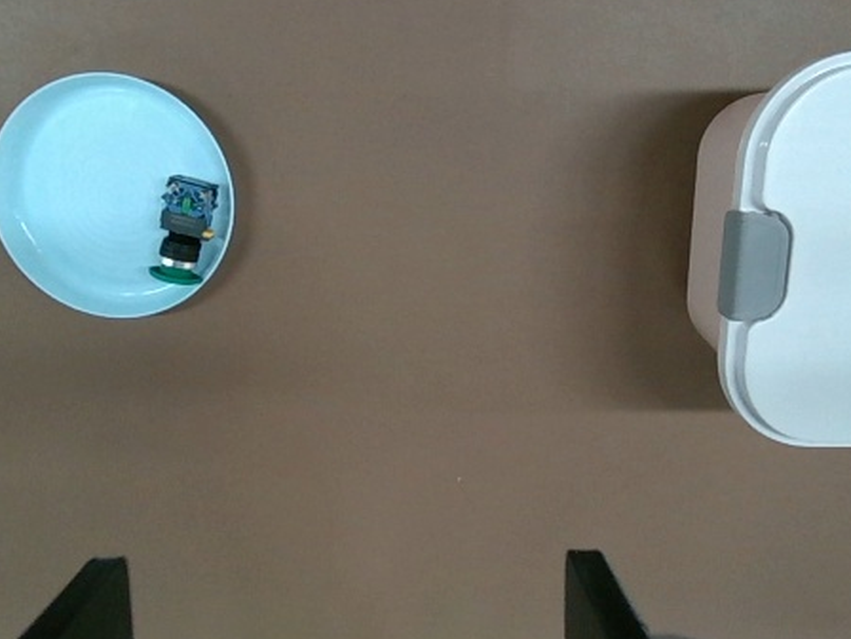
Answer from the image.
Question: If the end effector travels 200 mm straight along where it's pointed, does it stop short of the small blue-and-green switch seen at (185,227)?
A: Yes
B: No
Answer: A

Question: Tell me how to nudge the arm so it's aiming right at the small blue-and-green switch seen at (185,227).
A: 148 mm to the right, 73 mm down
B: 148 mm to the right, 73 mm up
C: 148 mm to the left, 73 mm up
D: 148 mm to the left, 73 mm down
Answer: C

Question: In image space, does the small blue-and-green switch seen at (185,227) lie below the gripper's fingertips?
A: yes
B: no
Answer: B

